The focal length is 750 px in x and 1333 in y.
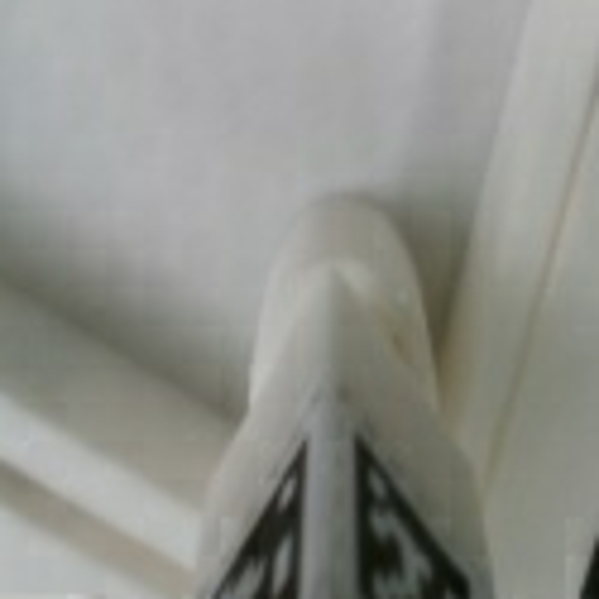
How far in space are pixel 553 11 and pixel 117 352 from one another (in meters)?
0.09

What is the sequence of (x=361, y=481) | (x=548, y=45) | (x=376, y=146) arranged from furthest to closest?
(x=376, y=146)
(x=548, y=45)
(x=361, y=481)

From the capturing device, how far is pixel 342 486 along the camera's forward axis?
0.09 meters

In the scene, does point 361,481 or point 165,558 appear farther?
point 165,558

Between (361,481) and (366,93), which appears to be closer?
(361,481)

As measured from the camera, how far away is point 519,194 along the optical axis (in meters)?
0.12

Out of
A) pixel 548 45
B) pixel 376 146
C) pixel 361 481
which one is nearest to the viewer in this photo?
pixel 361 481

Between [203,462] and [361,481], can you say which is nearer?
[361,481]

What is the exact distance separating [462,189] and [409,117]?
13 millimetres

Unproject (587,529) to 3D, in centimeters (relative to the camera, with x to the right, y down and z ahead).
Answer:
(5.1, 2.3, 13.1)

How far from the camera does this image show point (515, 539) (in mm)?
132

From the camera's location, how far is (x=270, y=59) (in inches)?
5.65

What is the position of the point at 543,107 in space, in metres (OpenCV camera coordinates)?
(0.040, -0.018, 0.121)

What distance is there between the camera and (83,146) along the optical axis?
14.8 centimetres

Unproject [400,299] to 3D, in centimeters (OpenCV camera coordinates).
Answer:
(1.9, 0.0, 13.9)

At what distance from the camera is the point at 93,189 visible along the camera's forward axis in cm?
14.9

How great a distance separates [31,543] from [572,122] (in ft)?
0.33

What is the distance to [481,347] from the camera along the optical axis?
0.414 ft

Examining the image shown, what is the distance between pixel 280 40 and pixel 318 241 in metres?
0.02

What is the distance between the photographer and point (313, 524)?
8.6 centimetres

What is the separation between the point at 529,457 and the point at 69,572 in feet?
0.26

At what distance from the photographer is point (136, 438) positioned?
0.459 feet

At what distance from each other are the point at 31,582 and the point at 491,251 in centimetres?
8.6
